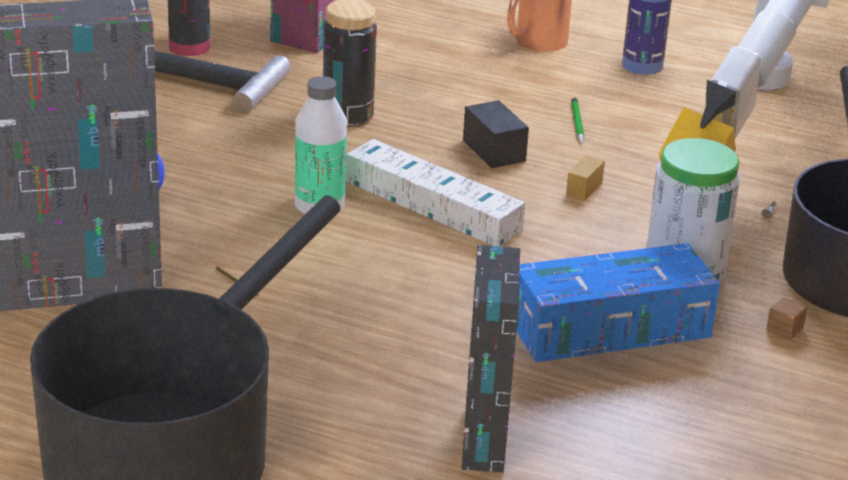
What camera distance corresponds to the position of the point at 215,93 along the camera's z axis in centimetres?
221.3

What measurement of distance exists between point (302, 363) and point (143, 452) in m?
0.290

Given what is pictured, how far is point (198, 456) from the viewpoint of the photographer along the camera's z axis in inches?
59.25

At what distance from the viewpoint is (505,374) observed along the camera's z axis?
1.567 m

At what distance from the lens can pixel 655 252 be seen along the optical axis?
5.988 feet

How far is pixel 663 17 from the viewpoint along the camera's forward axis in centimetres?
227.5

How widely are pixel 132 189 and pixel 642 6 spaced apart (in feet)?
2.562

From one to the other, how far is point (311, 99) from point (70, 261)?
314 mm

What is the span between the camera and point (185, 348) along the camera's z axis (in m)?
1.667

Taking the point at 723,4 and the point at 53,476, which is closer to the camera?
the point at 53,476

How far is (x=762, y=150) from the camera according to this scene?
7.069 ft

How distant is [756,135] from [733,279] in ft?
1.077

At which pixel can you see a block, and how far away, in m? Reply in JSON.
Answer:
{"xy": [585, 177], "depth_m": 2.021}

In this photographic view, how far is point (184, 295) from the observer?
1.639m

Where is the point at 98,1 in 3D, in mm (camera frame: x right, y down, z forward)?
(-302, -221, 1706)

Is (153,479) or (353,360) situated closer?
(153,479)

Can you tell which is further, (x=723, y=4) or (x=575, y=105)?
(x=723, y=4)

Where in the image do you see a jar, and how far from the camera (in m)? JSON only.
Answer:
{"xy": [696, 200], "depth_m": 1.819}

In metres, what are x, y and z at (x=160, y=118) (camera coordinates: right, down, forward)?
(-0.308, -0.142, 2.153)
